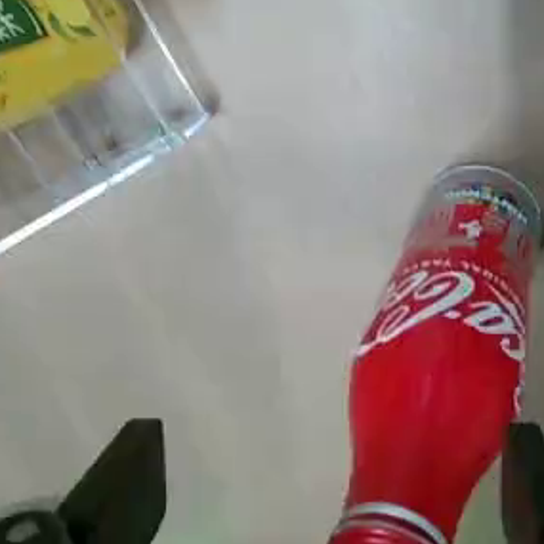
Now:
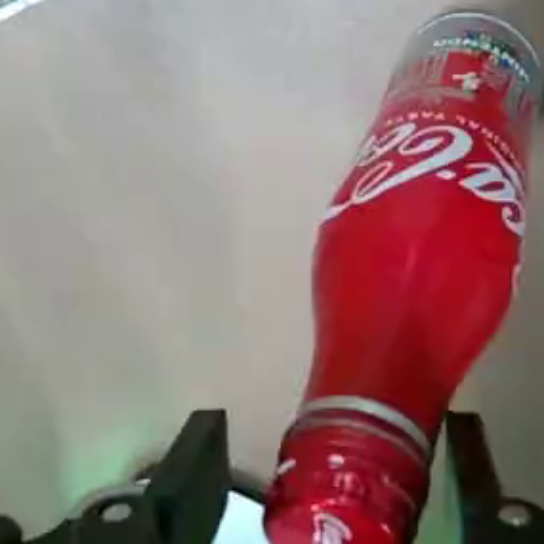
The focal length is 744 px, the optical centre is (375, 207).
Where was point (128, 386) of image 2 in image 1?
[192, 513]
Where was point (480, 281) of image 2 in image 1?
[483, 404]
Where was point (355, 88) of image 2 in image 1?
[384, 233]
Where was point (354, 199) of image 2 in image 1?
[378, 338]
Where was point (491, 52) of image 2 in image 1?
[491, 201]
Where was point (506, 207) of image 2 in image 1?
[505, 338]
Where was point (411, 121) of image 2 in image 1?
[424, 268]
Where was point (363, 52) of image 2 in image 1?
[388, 202]
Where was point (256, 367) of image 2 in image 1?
[310, 490]
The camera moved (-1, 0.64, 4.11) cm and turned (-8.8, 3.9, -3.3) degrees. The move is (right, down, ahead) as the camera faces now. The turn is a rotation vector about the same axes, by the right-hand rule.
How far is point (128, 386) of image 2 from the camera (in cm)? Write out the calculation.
In image 1: (192, 513)
Lens distortion: small
Without the rotation = (192, 513) rotated by (8.8, -3.9, 3.3) degrees = (134, 379)
Shift in y = 379 - 386 = -7 px, too small to triangulate
Depth by eye ~ 43.5 cm
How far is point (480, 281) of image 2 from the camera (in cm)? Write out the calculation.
In image 1: (483, 404)
Lens distortion: small
Without the rotation = (483, 404) rotated by (8.8, -3.9, 3.3) degrees = (421, 289)
Shift in x = 421 - 480 = -59 px
Pixels from centre = 421 - 375 = 46 px
Depth = (focal length * move right - pixels from centre * move ahead) / shift = (744 * (-1) - 46 * 4.11) / (-59) = (-744 - 189.06) / (-59) = -933.06 / (-59) = 15.8 cm
